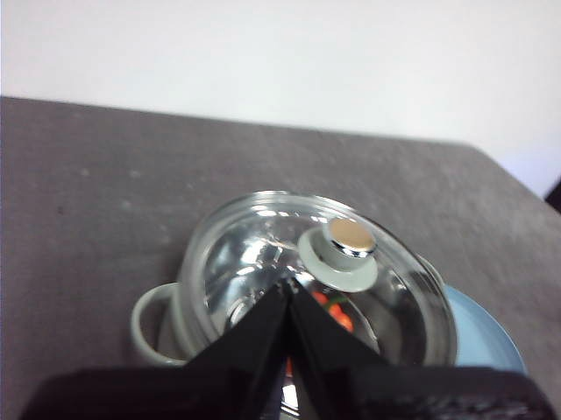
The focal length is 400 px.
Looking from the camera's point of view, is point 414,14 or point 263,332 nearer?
point 263,332

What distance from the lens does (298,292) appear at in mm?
117

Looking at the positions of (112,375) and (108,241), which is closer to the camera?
(112,375)

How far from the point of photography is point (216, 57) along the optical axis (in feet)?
2.332

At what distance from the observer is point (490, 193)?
92.5 cm

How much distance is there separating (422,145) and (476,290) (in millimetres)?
494

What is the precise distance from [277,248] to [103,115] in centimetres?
45.5

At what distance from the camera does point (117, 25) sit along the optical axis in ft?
2.055

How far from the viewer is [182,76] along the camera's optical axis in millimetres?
714

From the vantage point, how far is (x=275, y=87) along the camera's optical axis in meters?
0.793

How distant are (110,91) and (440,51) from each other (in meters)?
0.678

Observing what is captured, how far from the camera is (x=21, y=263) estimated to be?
420 mm

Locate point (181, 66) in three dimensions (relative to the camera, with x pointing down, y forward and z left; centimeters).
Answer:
(-25.5, 70.1, 18.5)

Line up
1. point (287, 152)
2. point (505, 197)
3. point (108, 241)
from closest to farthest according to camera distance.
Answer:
point (108, 241) < point (287, 152) < point (505, 197)

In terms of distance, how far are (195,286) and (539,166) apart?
1.312 meters

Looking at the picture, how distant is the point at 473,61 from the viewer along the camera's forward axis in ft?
3.010

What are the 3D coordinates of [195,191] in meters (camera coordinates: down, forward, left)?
(-0.029, 0.600, 0.138)

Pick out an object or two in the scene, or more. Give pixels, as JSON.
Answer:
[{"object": "glass-domed lid", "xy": [316, 288]}]
